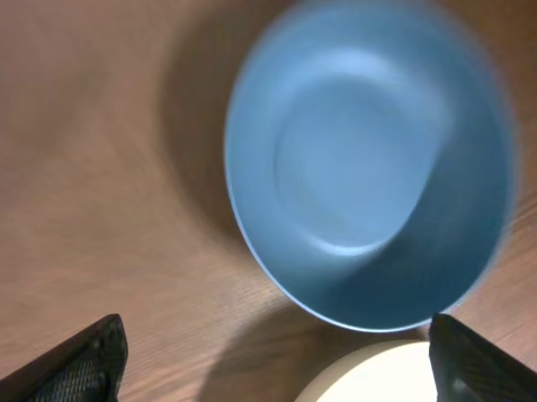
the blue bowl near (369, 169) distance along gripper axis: 7.4 inches
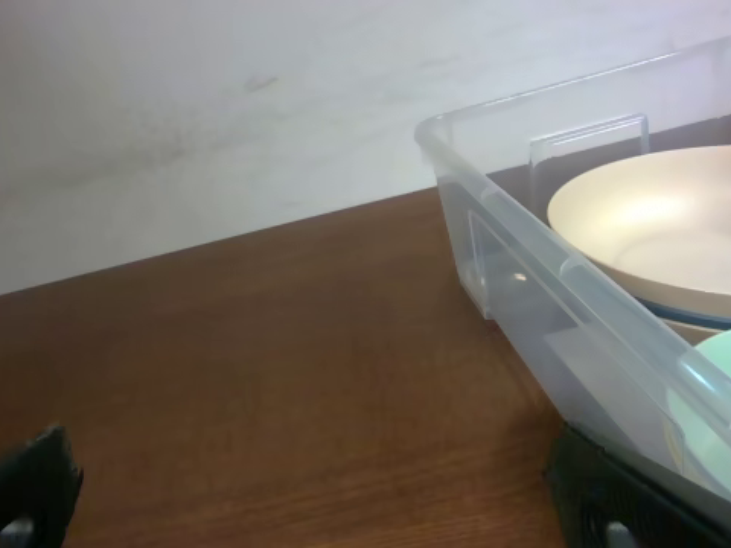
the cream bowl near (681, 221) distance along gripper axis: 10.9 inches
